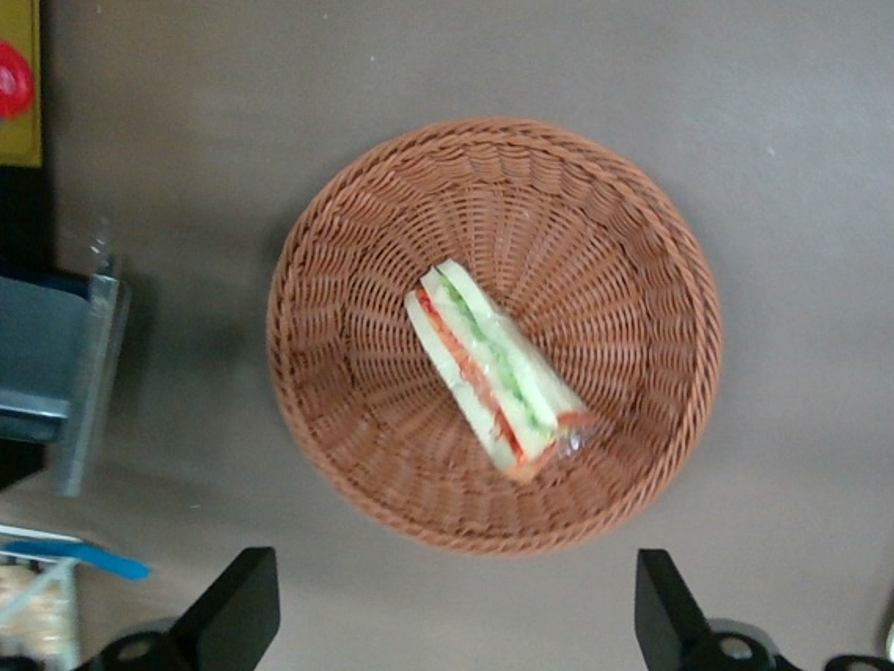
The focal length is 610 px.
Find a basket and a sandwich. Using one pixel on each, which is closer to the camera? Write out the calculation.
Basket: at (332, 260), depth ≈ 40.3 cm
Sandwich: at (495, 371), depth ≈ 35.6 cm
Depths: 35.6 < 40.3
Closer: sandwich
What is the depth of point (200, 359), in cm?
46.6
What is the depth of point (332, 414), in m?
0.434
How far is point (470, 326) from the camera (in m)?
0.375
